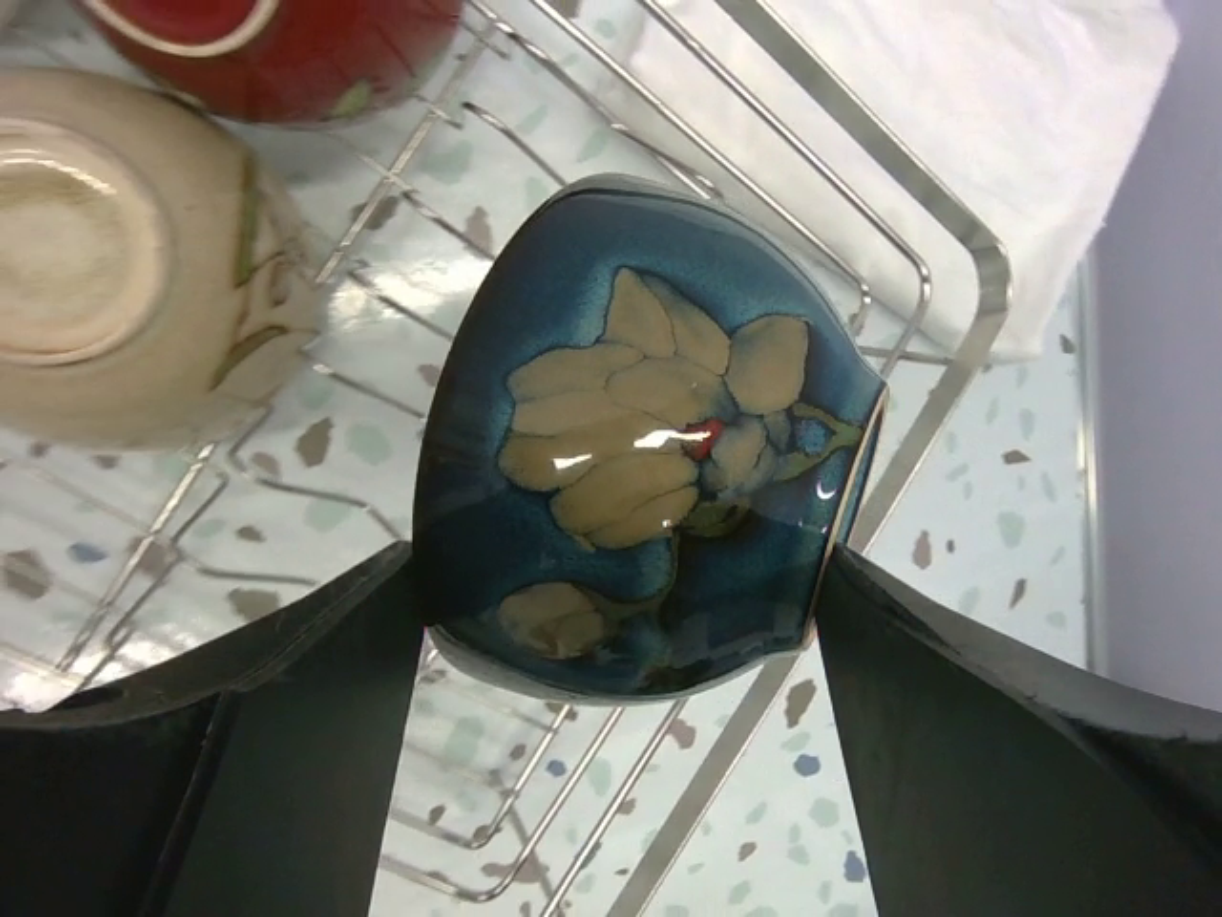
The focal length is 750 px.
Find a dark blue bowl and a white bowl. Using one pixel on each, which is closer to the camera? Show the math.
Dark blue bowl: at (652, 438), depth ≈ 12.5 cm
White bowl: at (159, 297), depth ≈ 19.2 cm
Compare the depths: 12.5 < 19.2
Closer: dark blue bowl
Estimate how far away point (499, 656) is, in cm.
13.9
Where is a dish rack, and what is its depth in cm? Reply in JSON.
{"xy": [401, 291], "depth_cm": 29.7}
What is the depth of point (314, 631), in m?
0.097
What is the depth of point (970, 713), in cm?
8.0
